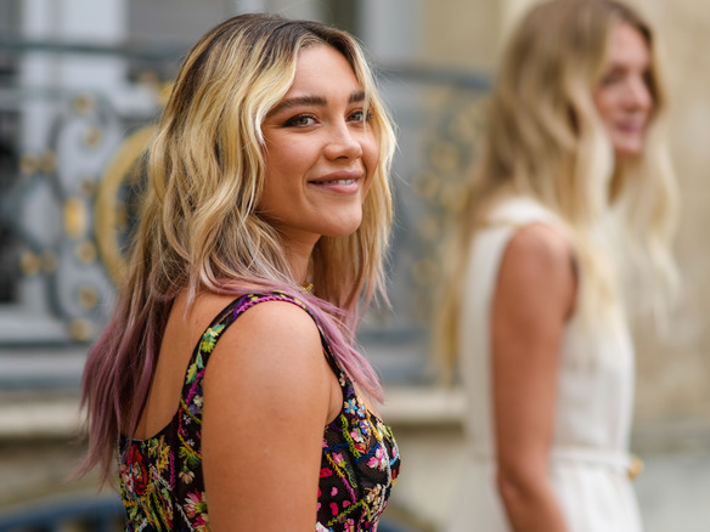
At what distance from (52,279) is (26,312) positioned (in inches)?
23.7

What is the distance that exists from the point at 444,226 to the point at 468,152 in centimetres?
41

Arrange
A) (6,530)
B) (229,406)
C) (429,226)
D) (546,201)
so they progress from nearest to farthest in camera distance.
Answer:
1. (229,406)
2. (546,201)
3. (6,530)
4. (429,226)

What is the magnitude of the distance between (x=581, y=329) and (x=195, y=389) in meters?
2.52

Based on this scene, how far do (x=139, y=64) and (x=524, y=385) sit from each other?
4.76m

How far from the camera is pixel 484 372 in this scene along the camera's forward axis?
17.0 feet

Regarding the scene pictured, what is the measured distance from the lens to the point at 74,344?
868cm

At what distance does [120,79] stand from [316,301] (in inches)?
275

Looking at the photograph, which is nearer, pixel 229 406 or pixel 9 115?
pixel 229 406

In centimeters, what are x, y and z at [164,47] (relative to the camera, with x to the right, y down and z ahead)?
(-79, -90, 900)

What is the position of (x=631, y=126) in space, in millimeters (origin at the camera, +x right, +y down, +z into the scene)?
(760, -383, 5971)

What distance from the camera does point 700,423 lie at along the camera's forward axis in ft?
37.6

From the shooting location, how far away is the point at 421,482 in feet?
31.6

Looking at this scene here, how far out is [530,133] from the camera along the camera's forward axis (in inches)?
221

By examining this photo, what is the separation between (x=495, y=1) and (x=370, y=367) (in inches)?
312

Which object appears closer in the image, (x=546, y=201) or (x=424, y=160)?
(x=546, y=201)

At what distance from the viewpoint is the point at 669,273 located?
6354 mm

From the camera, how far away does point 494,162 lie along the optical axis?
5828mm

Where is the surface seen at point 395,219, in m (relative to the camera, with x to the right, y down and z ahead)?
(0.17, -0.20, 9.26)

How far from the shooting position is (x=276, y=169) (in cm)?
291

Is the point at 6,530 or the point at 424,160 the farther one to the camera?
the point at 424,160

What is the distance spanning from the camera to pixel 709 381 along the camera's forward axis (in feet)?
37.9

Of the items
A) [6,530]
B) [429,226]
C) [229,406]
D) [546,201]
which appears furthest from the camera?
[429,226]
